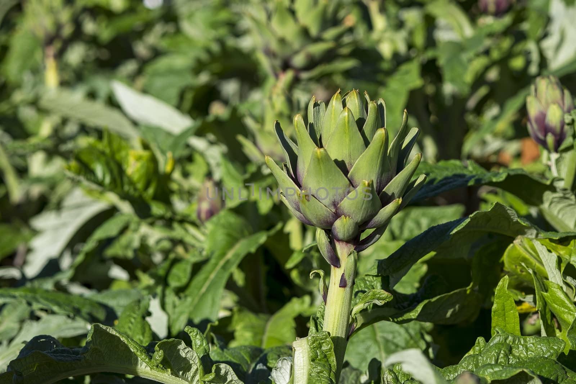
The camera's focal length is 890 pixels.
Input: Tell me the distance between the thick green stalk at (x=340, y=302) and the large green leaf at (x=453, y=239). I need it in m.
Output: 0.129 m.
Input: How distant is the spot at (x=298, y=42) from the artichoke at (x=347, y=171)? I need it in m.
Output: 0.392 m.
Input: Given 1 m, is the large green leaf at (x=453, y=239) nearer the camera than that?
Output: Yep.
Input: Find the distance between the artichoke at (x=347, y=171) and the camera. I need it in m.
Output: 0.562 m.
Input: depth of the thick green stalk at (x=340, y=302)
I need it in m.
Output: 0.589 m.
